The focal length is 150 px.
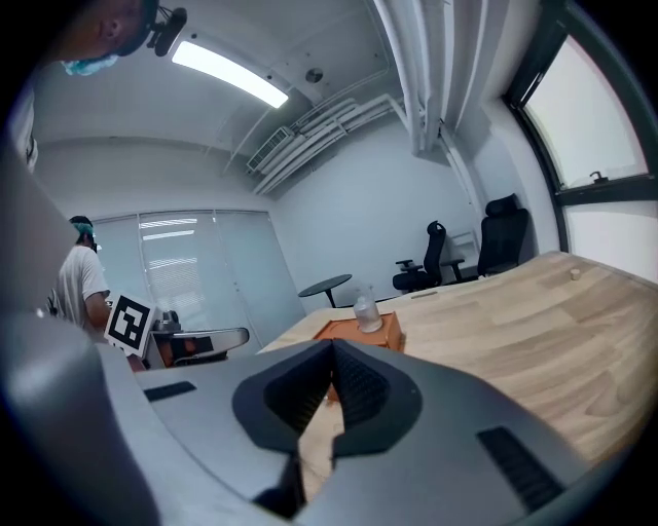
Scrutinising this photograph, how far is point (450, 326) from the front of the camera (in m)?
0.362

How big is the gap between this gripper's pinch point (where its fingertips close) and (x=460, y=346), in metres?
0.387

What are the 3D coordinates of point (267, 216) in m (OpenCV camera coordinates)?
(-1.224, -0.877, 2.802)

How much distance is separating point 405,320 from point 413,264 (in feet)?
5.866

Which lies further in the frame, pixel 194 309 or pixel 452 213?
pixel 452 213

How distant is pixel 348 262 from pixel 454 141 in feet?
7.326

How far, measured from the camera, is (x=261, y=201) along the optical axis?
8.968 ft

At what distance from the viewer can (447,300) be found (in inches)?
19.64

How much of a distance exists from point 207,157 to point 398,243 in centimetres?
346.6

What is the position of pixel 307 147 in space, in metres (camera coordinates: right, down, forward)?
(-0.354, -1.734, 2.024)

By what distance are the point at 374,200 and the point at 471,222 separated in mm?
1361

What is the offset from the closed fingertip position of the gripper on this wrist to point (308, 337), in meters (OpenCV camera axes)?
(-0.093, 0.289, 0.545)

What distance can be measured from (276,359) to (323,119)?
2.732 metres

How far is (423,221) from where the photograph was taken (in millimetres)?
1884

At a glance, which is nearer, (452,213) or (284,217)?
(452,213)

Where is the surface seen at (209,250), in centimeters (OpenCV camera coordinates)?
(-169.4, -15.9, 182.4)

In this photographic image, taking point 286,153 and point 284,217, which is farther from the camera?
point 284,217

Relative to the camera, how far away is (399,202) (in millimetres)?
1988

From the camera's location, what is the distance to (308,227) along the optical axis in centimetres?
272.5

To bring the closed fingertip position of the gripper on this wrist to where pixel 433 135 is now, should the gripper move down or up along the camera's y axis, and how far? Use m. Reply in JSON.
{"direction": "up", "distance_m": 1.492}

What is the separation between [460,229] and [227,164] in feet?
11.481

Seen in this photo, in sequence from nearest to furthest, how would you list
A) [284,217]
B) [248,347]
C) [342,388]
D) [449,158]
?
[342,388] < [449,158] < [248,347] < [284,217]

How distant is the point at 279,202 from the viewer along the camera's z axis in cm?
296.6

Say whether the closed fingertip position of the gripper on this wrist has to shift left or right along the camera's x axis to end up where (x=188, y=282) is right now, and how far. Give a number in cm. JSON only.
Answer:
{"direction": "left", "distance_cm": 176.7}

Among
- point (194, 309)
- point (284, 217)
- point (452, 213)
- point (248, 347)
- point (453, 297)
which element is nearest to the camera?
point (453, 297)

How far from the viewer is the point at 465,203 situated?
1565 millimetres

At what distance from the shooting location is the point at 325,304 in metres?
2.815
